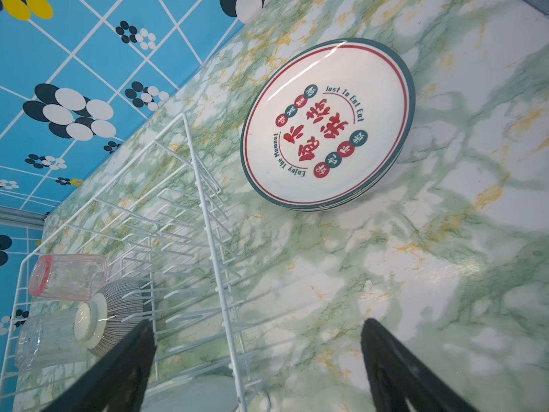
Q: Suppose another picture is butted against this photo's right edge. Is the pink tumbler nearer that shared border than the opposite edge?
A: no
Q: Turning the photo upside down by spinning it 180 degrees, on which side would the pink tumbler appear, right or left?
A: right
